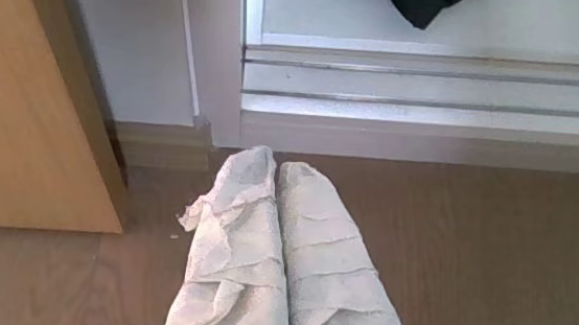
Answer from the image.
What's the distance to point (x=108, y=276) from the camera position (m)? Just the number.

0.703

Guess how far point (x=403, y=189) is from the lens. Answer in m. Just the number.

0.783

Report the depth value at point (x=418, y=317). Answer in m. Just the number.

0.715

